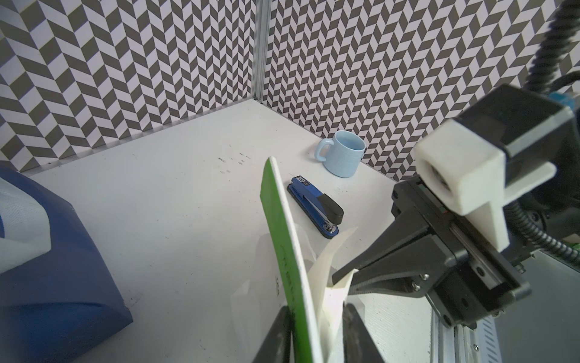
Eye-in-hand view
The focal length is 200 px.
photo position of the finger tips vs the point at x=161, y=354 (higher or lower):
higher
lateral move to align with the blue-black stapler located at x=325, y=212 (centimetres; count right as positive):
3.6
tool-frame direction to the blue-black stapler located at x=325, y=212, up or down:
down
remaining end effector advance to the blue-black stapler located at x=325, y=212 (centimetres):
28.9
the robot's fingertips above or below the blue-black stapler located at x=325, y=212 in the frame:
below
